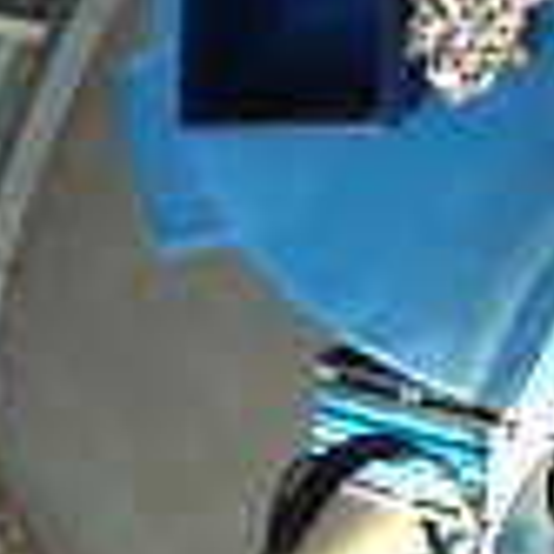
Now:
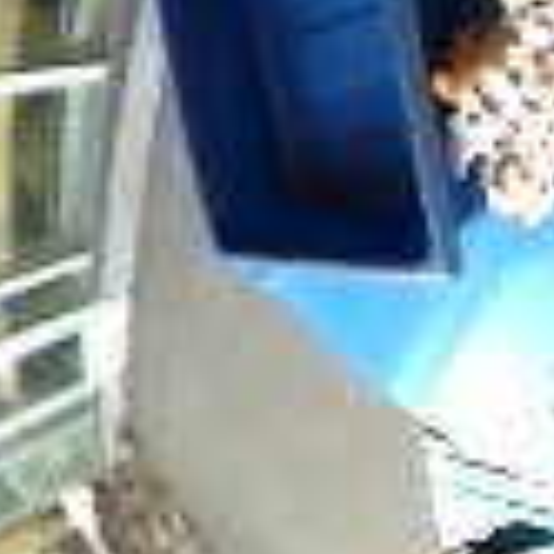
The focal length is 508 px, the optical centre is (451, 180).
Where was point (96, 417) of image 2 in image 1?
out of view
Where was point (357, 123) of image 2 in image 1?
[321, 45]
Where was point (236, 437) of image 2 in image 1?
[91, 439]
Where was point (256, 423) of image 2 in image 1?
[115, 425]
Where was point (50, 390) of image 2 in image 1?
out of view
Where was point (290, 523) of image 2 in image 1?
[136, 539]
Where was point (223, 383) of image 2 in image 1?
[86, 378]
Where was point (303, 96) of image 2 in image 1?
[279, 22]
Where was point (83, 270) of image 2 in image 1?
out of view
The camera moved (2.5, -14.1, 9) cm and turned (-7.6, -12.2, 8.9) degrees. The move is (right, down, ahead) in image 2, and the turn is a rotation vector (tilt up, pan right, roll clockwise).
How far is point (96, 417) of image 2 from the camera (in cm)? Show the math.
Match in image 1: out of view, so can't triangulate
Estimated depth: about 292.9 cm
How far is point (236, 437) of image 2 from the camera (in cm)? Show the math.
Match in image 1: (91, 439)
Lens distortion: too large to triangulate
Estimated depth: about 225.9 cm
